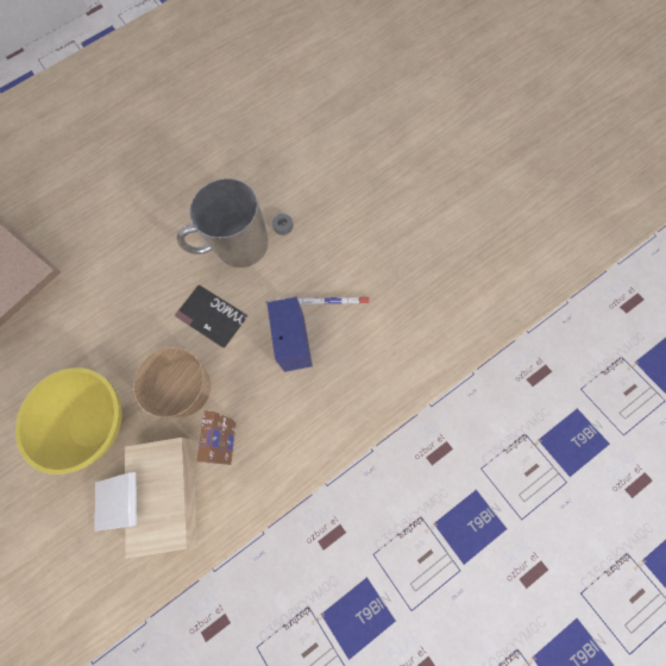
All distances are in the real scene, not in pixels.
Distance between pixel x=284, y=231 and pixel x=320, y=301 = 11.5 centimeters
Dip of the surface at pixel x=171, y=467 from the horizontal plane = 0°
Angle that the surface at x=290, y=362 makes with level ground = 89°
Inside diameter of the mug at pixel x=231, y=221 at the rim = 8.1 centimeters
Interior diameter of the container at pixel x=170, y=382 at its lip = 8.2 centimeters
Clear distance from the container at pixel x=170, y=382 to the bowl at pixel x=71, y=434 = 1.7 centimeters
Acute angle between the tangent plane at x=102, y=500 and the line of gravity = 53°
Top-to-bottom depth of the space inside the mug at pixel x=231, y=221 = 8.1 centimeters
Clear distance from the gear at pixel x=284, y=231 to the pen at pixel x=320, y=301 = 9.7 centimeters
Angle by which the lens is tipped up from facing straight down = 18°
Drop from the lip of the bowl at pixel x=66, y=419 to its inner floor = 4.9 centimeters
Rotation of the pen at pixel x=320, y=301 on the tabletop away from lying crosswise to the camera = 0°
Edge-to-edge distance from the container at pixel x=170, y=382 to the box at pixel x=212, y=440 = 3.0 centimeters
